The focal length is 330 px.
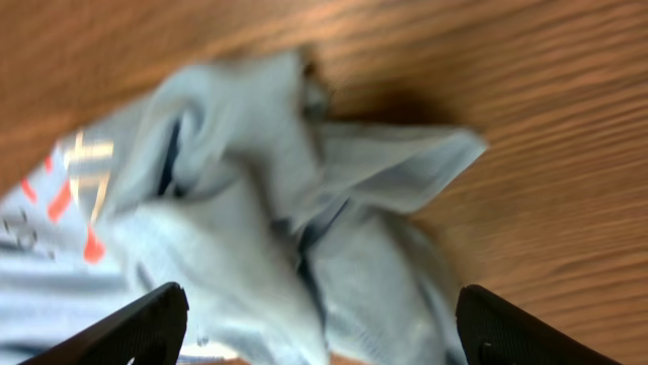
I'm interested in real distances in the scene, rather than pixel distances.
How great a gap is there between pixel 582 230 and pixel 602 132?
53 millimetres

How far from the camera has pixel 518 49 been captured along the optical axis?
14.1 cm

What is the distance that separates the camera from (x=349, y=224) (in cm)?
16.0

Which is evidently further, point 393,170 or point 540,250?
point 540,250

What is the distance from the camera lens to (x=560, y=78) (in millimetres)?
143

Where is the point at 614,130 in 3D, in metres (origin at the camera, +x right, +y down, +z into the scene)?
(0.135, -0.023, 0.149)

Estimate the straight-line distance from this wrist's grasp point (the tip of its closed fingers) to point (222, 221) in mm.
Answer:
53

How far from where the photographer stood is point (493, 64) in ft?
0.475

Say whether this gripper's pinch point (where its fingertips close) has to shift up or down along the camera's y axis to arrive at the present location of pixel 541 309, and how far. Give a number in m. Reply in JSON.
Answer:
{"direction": "down", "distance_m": 0.041}

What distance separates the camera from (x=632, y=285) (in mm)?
179

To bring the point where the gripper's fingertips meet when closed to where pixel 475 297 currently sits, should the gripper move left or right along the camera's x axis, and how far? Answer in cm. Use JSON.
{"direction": "right", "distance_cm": 4.0}

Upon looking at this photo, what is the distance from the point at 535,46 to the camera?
14.0 cm

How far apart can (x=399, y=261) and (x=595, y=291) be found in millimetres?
121

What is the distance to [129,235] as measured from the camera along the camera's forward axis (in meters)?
0.131

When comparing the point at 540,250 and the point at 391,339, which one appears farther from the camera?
the point at 540,250

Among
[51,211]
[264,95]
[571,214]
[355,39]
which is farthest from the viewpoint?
[51,211]

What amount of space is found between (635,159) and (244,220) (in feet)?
0.594

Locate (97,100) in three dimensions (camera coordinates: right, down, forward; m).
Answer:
(-0.120, -0.043, 0.175)

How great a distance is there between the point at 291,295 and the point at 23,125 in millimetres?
182

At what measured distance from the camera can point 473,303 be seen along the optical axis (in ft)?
0.281

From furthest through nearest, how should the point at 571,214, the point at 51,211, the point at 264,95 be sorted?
the point at 51,211, the point at 571,214, the point at 264,95

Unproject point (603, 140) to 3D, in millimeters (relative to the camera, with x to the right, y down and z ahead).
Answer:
(132, -19, 152)

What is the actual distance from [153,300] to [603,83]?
0.623 ft

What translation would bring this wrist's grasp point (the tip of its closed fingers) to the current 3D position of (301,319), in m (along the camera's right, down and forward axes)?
(-0.009, 0.031, 0.060)

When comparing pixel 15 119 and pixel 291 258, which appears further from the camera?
pixel 15 119

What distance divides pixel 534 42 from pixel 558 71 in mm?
17

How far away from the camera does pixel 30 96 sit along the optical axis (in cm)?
17.9
